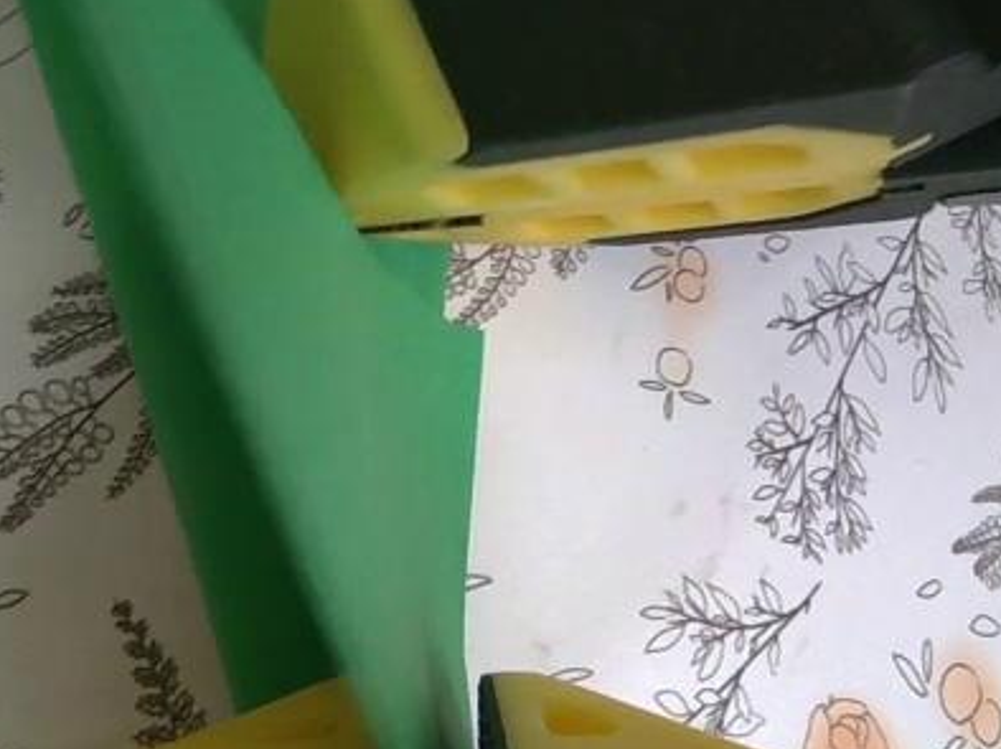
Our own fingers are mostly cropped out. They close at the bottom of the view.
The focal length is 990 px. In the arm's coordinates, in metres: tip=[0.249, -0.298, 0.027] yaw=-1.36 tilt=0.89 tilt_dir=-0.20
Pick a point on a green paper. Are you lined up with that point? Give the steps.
Green paper: pixel (308, 379)
Spot straight below the gripper: (418, 716)
Error right in the image ≈ -0.012 m
Error up in the image ≈ 0.033 m
Image right, in the arm's axes = (cos(yaw), sin(yaw)) = (cos(-1.36), sin(-1.36)) = (0.209, -0.978)
Image up, in the arm's axes = (-sin(yaw), cos(yaw)) = (0.978, 0.209)
Move = error right * image right + error up * image up = -0.012 * (0.209, -0.978) + 0.033 * (0.978, 0.209) = (0.030, 0.019) m
Target = tip + move = (0.249, -0.298) + (0.030, 0.019) = (0.279, -0.279) m
Length of the move = sqrt(0.030^2 + 0.019^2) = 0.036 m
Lined up (within 0.02 m)? 0.036 >= 0.02, so no
